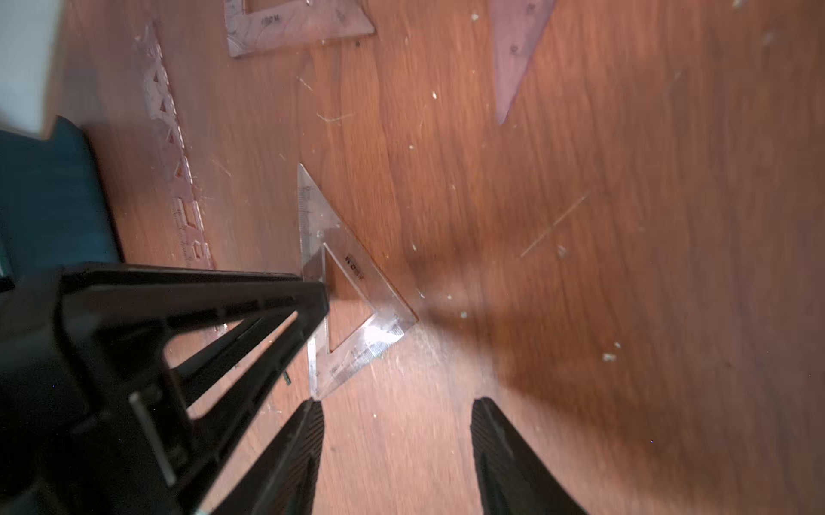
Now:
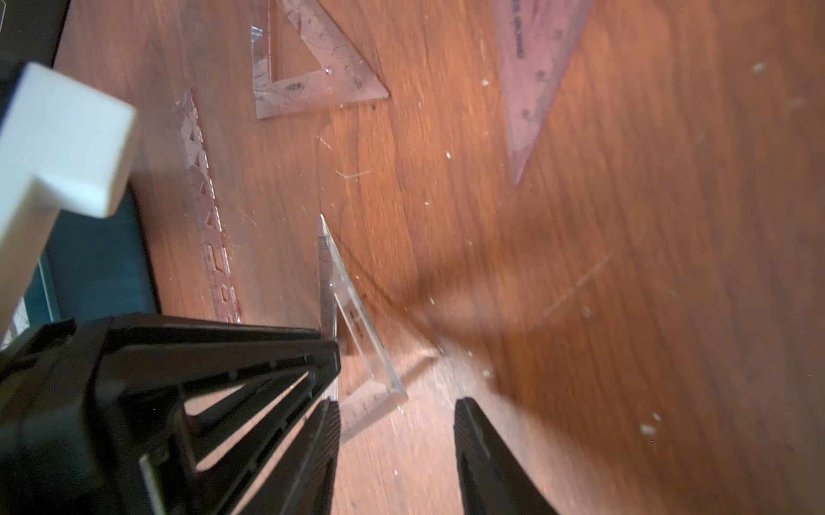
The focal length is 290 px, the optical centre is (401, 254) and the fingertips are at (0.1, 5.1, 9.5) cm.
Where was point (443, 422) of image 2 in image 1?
[421, 365]
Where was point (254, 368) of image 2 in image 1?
[241, 306]
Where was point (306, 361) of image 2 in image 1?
[294, 300]
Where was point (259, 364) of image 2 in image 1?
[247, 301]
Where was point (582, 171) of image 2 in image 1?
[565, 111]
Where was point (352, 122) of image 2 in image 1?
[335, 60]
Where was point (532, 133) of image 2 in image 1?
[518, 71]
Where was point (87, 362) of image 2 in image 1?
[46, 299]
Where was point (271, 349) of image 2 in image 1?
[256, 288]
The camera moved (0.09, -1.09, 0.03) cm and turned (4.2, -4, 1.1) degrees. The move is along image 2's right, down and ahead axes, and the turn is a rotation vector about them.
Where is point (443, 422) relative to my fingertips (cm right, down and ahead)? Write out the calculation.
Match in image 1: (421, 365)
Lens distortion: small, but non-square pixels can throw off triangulation
Estimated depth ≈ 11.3 cm
Right of the camera ≈ 1.6 cm
Down from the camera ≈ 6.1 cm
Offset = (right, down, depth) - fingertips = (1.6, 6.1, 11.3) - (0.1, 5.1, 9.5) = (1.5, 1.0, 1.8) cm
Between the fingers? maybe
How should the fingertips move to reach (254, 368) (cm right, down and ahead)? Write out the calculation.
Match in image 1: (241, 306)
Lens distortion: small, but non-square pixels can throw off triangulation
Estimated depth ≈ 10.7 cm
Right of the camera ≈ -5.5 cm
Down from the camera ≈ 4.0 cm
Offset = (right, down, depth) - fingertips = (-5.5, 4.0, 10.7) - (0.1, 5.1, 9.5) = (-5.6, -1.1, 1.2) cm
Between the fingers? no
